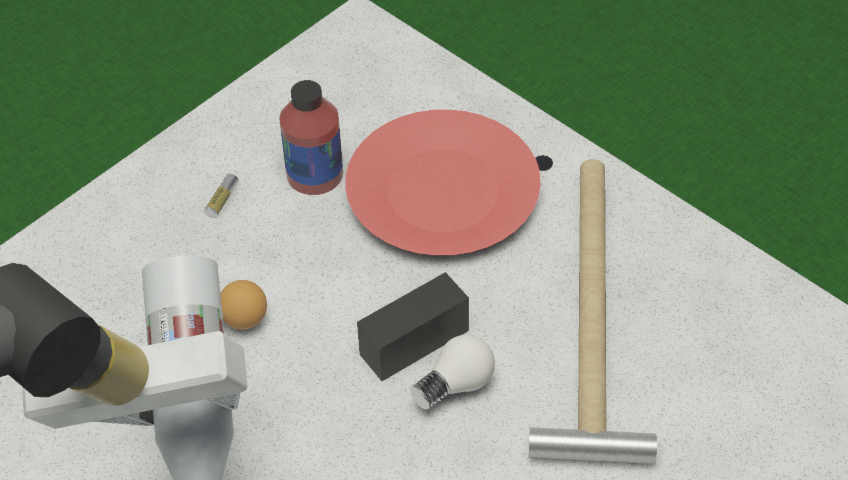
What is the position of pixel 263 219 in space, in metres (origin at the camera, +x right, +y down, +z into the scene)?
(-0.159, -0.020, 1.552)

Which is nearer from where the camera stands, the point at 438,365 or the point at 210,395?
the point at 210,395

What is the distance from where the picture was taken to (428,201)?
61.36 inches

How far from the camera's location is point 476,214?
1547 mm

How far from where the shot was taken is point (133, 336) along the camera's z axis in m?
1.46

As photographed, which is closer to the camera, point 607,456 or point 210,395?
point 210,395

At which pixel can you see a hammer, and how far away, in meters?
(592, 350), 1.413 meters

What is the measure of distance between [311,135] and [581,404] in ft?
1.22

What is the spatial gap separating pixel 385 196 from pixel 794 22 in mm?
1331

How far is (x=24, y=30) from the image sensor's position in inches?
105.71

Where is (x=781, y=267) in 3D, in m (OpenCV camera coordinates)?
(0.344, 0.026, 1.503)

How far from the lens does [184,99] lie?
2.57 meters

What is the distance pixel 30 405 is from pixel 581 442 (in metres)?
0.49

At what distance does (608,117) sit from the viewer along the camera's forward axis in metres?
2.53

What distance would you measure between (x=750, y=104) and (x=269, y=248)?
1244 mm

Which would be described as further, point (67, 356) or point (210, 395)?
point (210, 395)

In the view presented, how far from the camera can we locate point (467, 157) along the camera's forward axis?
1595 millimetres

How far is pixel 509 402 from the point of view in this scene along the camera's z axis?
4.624 feet

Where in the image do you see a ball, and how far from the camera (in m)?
(243, 304), 1.433 m
